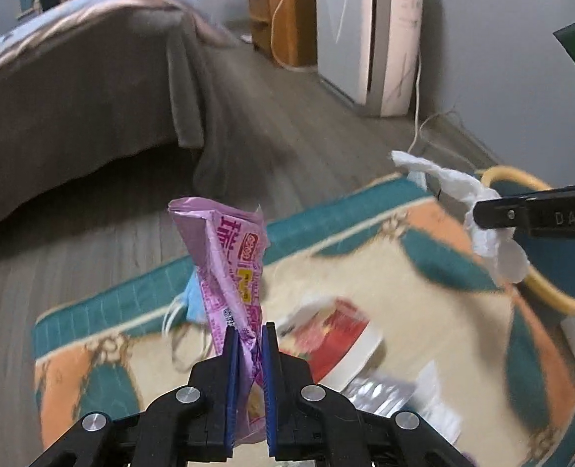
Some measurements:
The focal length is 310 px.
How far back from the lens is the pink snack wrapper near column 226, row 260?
11.9 cm
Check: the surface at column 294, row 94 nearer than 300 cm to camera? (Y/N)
Y
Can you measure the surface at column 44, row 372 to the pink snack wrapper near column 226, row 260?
26.1 cm
